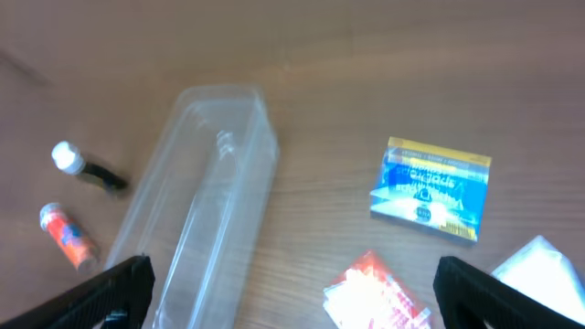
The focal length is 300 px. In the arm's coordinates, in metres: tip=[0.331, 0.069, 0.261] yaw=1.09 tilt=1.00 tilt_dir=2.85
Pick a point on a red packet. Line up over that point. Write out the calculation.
Red packet: pixel (368, 302)
Going straight down, the gripper lands at: (356, 319)
Offset right in the picture ~ 0.014 m
Offset up in the picture ~ 0.014 m
Picture right, in the arm's axes = (cos(yaw), sin(yaw)) = (cos(1.09), sin(1.09)) = (0.462, 0.887)
Picture up, in the arm's axes = (-sin(yaw), cos(yaw)) = (-0.887, 0.462)
Move = offset right * picture right + offset up * picture up = 0.014 * (0.462, 0.887) + 0.014 * (-0.887, 0.462) = (-0.006, 0.019) m
Target = tip + move = (0.331, 0.069) + (-0.006, 0.019) = (0.325, 0.088) m
Length of the move = sqrt((-0.006)**2 + 0.019**2) = 0.01992 m
Lined up already (within 0.02 m)? 0.01992 < 0.02, so yes
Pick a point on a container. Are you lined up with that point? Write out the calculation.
Container: pixel (192, 223)
Going straight down, the gripper lands at: (356, 319)
Offset right in the picture ~ -0.227 m
Offset up in the picture ~ 0.128 m
Picture right, in the arm's axes = (cos(yaw), sin(yaw)) = (cos(1.09), sin(1.09)) = (0.462, 0.887)
Picture up, in the arm's axes = (-sin(yaw), cos(yaw)) = (-0.887, 0.462)
Move = offset right * picture right + offset up * picture up = -0.227 * (0.462, 0.887) + 0.128 * (-0.887, 0.462) = (-0.218, -0.142) m
Target = tip + move = (0.331, 0.069) + (-0.218, -0.142) = (0.113, -0.073) m
Length of the move = sqrt((-0.218)**2 + (-0.142)**2) = 0.260 m
Lined up (within 0.02 m)? 0.260 >= 0.02, so no
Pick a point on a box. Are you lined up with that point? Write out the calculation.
Box: pixel (430, 192)
Going straight down, the gripper lands at: (356, 319)
Offset right in the picture ~ 0.094 m
Offset up in the picture ~ 0.124 m
Picture right, in the arm's axes = (cos(yaw), sin(yaw)) = (cos(1.09), sin(1.09)) = (0.462, 0.887)
Picture up, in the arm's axes = (-sin(yaw), cos(yaw)) = (-0.887, 0.462)
Move = offset right * picture right + offset up * picture up = 0.094 * (0.462, 0.887) + 0.124 * (-0.887, 0.462) = (-0.067, 0.141) m
Target = tip + move = (0.331, 0.069) + (-0.067, 0.141) = (0.264, 0.210) m
Length of the move = sqrt((-0.067)**2 + 0.141**2) = 0.156 m
Lined up (within 0.02 m)? 0.156 >= 0.02, so no
